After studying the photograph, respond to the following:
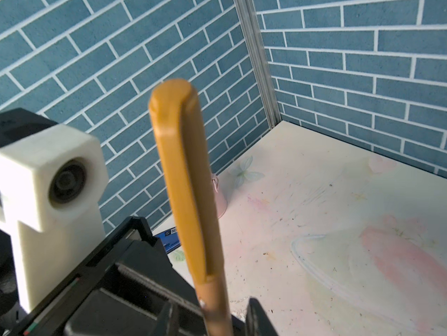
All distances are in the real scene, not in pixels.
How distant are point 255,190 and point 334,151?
0.214 meters

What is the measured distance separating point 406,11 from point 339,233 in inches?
13.95

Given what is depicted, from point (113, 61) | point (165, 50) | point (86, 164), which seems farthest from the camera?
point (165, 50)

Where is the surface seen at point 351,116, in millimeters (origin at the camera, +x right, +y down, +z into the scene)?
(296, -110, 581)

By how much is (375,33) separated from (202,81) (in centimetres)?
37.6

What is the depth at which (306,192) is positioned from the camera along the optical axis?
569 mm

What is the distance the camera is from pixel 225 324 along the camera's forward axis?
0.321 ft

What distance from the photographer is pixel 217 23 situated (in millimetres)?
603

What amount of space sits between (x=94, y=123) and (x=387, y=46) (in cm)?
58.8

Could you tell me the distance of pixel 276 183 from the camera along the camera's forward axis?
0.619m

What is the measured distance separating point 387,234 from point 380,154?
0.205m

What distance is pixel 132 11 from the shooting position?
19.25 inches

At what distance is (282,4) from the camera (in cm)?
54.7

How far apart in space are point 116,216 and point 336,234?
1.763ft

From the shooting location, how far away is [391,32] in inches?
16.48

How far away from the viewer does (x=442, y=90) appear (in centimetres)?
40.9

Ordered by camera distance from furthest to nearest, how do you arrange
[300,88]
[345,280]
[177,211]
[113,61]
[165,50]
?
[300,88] → [165,50] → [113,61] → [345,280] → [177,211]

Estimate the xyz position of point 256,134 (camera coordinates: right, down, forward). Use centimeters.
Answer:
(10.8, -10.3, 81.7)

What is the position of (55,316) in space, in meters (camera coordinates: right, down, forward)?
(-0.080, 0.065, 0.106)

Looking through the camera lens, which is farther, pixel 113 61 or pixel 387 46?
pixel 113 61

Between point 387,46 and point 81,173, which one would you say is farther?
point 387,46

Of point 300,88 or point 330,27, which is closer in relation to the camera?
point 330,27

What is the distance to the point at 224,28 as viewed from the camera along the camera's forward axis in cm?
62.0
